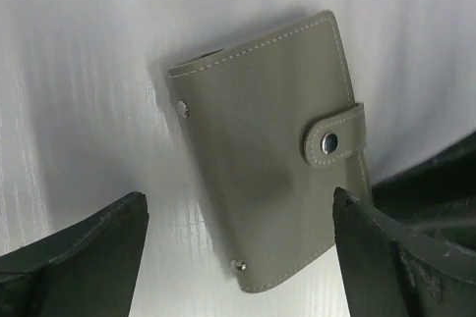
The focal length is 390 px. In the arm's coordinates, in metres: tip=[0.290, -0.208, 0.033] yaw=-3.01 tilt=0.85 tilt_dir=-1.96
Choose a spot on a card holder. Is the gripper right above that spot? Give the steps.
Card holder: at (272, 120)
Where the gripper would land: (229, 195)
Offset right in the picture ≈ 0.018 m
Offset up in the picture ≈ 0.030 m
Picture right, in the arm's axes = (cos(yaw), sin(yaw)) = (cos(-3.01), sin(-3.01)) = (-0.991, -0.131)
Picture up, in the arm's axes = (-sin(yaw), cos(yaw)) = (0.131, -0.991)
Move = offset right · picture right + offset up · picture up = 0.018 · (-0.991, -0.131) + 0.030 · (0.131, -0.991) = (-0.014, -0.032) m
Target = tip + move = (0.290, -0.208) + (-0.014, -0.032) = (0.276, -0.240) m
Length of the move = √((-0.014)² + (-0.032)²) = 0.035 m
Lined up (within 0.02 m)? 0.035 ≥ 0.02, so no
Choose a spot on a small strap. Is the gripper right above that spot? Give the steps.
Small strap: at (346, 125)
Where the gripper would land: (229, 195)
Offset right in the picture ≈ 0.056 m
Offset up in the picture ≈ 0.026 m
Picture right, in the arm's axes = (cos(yaw), sin(yaw)) = (cos(-3.01), sin(-3.01)) = (-0.991, -0.131)
Picture up, in the arm's axes = (-sin(yaw), cos(yaw)) = (0.131, -0.991)
Move = offset right · picture right + offset up · picture up = 0.056 · (-0.991, -0.131) + 0.026 · (0.131, -0.991) = (-0.052, -0.033) m
Target = tip + move = (0.290, -0.208) + (-0.052, -0.033) = (0.238, -0.241) m
Length of the move = √((-0.052)² + (-0.033)²) = 0.062 m
Lined up (within 0.02 m)? 0.062 ≥ 0.02, so no
